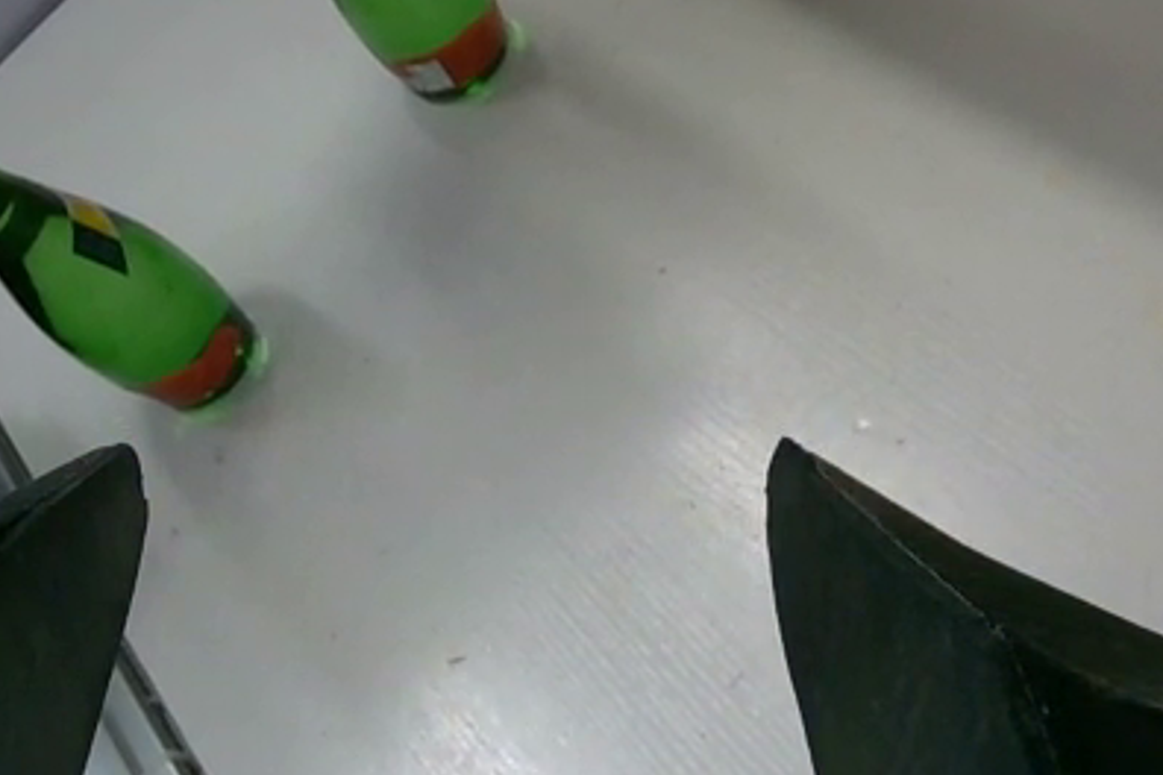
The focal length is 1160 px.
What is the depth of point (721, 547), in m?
0.426
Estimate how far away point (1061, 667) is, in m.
0.077
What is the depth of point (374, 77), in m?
0.620
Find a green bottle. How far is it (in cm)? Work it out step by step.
Location: (110, 289)
Endpoints: (32, 317), (104, 210)
Size in pixels = √((104 − 32)² + (317 − 210)²) = 129 px
True size ≈ 5.4 cm
Depth = focal length × true size ÷ size in pixels = 1160 × 5.4 ÷ 129 = 48.6 cm
